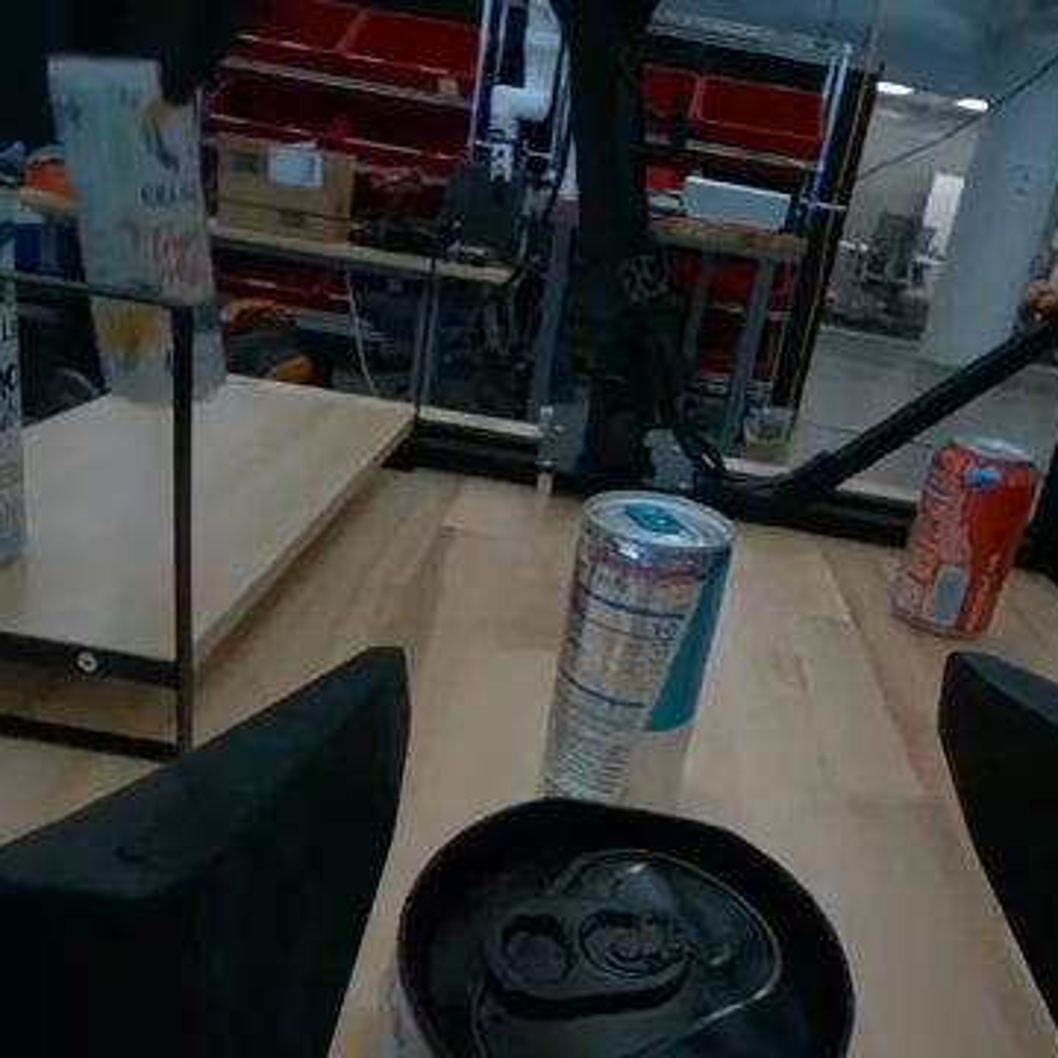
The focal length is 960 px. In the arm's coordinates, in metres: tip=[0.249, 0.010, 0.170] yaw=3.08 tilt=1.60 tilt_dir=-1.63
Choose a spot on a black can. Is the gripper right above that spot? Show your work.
Black can: at (609, 936)
Where the gripper would land: (651, 915)
Offset right in the image ≈ -0.005 m
Offset up in the image ≈ -0.003 m
Image right, in the arm's axes = (cos(yaw), sin(yaw)) = (cos(3.08), sin(3.08)) = (-0.998, 0.062)
Image up, in the arm's axes = (-sin(yaw), cos(yaw)) = (-0.062, -0.998)
Move = offset right * image right + offset up * image up = -0.005 * (-0.998, 0.062) + (-0.003) * (-0.062, -0.998) = (0.005, 0.003) m
New position = tip + move = (0.249, 0.010) + (0.005, 0.003) = (0.254, 0.013) m
Length of the move = sqrt(0.005^2 + 0.003^2) = 0.006 m
Lined up (within 0.02 m)? 0.006 < 0.02, so yes
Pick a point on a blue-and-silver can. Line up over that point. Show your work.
Blue-and-silver can: at (653, 539)
Where the gripper would land: (651, 915)
Offset right in the image ≈ 0.010 m
Offset up in the image ≈ 0.194 m
Image right, in the arm's axes = (cos(yaw), sin(yaw)) = (cos(3.08), sin(3.08)) = (-0.998, 0.062)
Image up, in the arm's axes = (-sin(yaw), cos(yaw)) = (-0.062, -0.998)
Move = offset right * image right + offset up * image up = 0.010 * (-0.998, 0.062) + 0.194 * (-0.062, -0.998) = (-0.022, -0.193) m
New position = tip + move = (0.249, 0.010) + (-0.022, -0.193) = (0.227, -0.183) m
Length of the move = sqrt((-0.022)^2 + (-0.193)^2) = 0.194 m
Lined up to begin with (within 0.02 m)? 0.194 >= 0.02, so no
